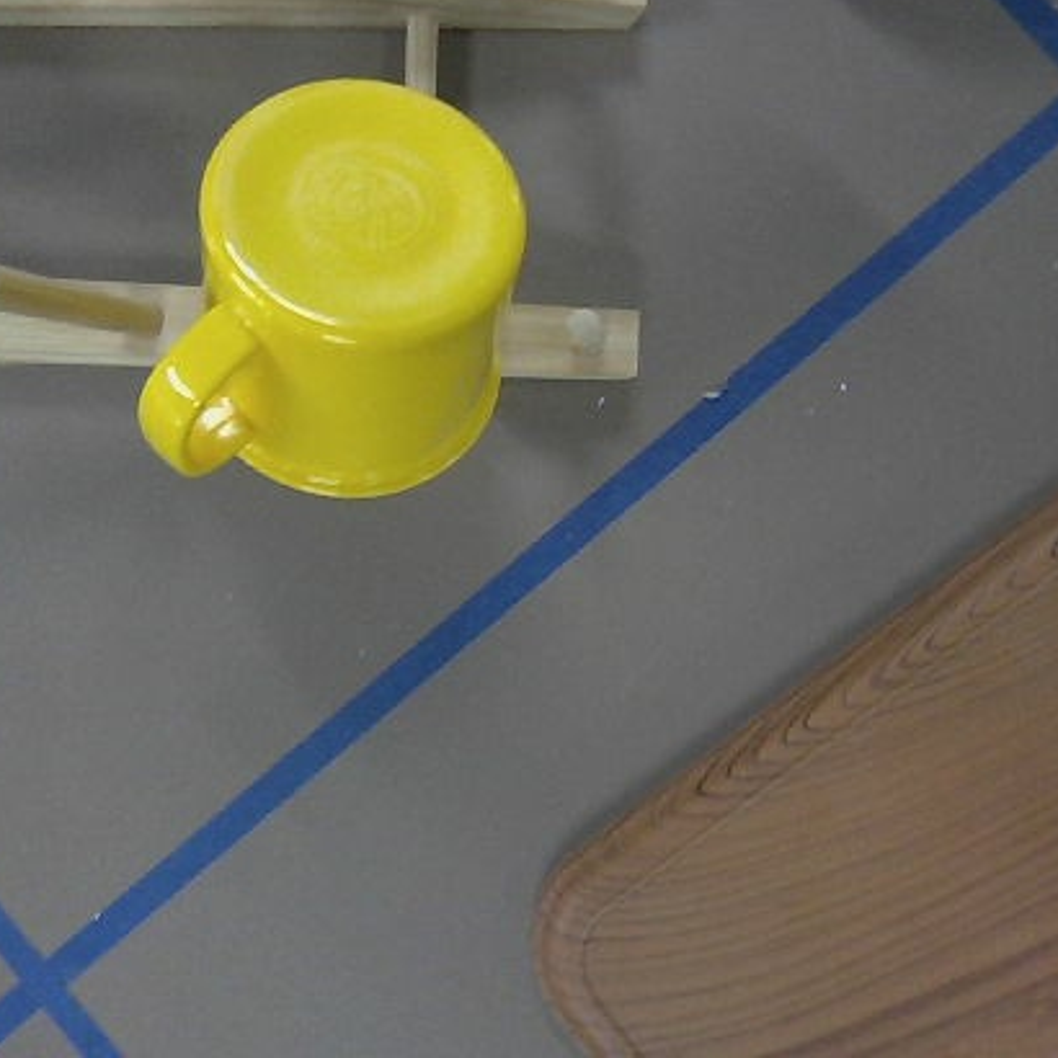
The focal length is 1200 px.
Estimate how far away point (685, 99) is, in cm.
33.8
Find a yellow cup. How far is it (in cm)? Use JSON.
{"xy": [336, 367], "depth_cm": 23.9}
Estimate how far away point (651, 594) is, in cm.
33.8
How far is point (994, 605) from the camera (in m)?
0.318
